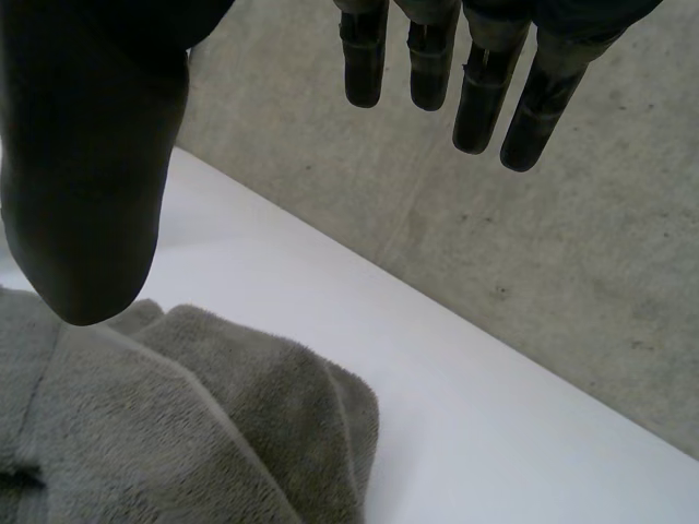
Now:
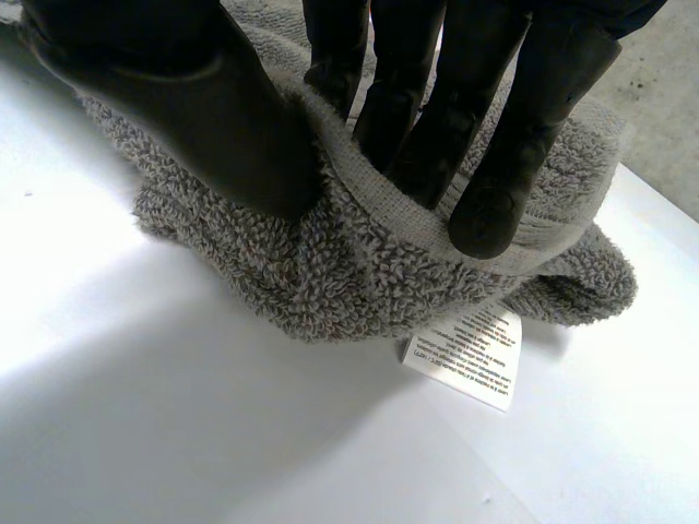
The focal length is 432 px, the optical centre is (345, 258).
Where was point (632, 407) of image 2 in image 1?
out of view
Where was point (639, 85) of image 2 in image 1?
[502, 290]
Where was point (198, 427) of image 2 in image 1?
out of view
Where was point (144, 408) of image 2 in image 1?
out of view
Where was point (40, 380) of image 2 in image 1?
out of view
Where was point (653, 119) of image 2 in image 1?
[519, 312]
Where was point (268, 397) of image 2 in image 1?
out of view
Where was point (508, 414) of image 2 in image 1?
out of view
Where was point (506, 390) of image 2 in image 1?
out of view
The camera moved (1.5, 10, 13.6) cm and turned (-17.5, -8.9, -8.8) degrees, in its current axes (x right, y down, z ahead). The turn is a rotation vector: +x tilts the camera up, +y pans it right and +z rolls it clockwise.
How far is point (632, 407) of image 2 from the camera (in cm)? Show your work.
Same point in image 1: out of view, so can't triangulate
Estimated depth ≈ 19.1 cm
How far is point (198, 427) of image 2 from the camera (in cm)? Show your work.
Same point in image 1: out of view, so can't triangulate
Estimated depth ≈ 11.6 cm
